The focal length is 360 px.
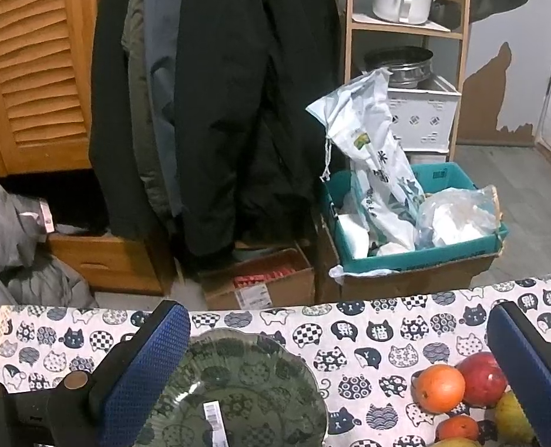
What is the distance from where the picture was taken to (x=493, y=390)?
13.37 inches

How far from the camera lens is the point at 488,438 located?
1.090 feet

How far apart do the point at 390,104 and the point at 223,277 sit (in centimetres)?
60.0

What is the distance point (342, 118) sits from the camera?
1.908 ft

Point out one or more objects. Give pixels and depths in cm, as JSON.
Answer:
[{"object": "bowl", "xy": [227, 425], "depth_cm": 39.4}]

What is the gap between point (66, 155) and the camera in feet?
2.389

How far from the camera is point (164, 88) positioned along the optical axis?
0.558 meters

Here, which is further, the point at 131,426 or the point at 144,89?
the point at 144,89

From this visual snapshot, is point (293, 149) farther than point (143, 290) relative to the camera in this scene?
No

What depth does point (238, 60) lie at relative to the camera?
0.541m

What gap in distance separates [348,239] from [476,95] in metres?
1.370

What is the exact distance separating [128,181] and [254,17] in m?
0.384

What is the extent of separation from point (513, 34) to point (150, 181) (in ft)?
5.702

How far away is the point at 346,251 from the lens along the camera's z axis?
641mm

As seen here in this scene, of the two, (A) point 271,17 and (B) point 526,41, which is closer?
(A) point 271,17

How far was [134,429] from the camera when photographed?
0.079m

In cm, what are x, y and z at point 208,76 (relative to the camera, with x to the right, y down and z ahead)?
(-11.3, -23.0, 53.4)

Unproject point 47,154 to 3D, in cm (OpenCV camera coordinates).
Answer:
(-55.5, -14.9, 72.7)
